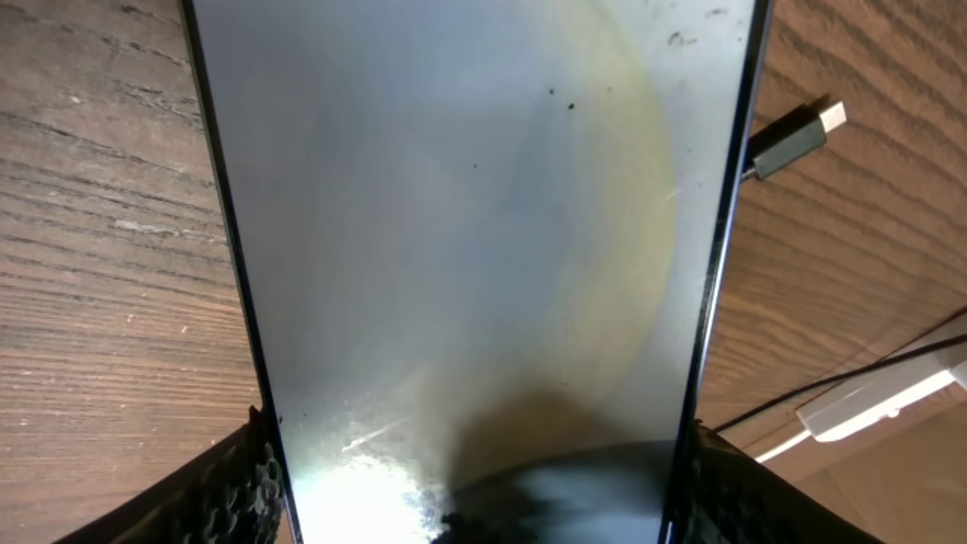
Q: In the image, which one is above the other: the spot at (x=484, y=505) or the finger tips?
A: the finger tips
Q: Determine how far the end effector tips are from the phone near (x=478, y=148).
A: 6 centimeters
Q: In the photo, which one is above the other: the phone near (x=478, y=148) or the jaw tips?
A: the phone near (x=478, y=148)
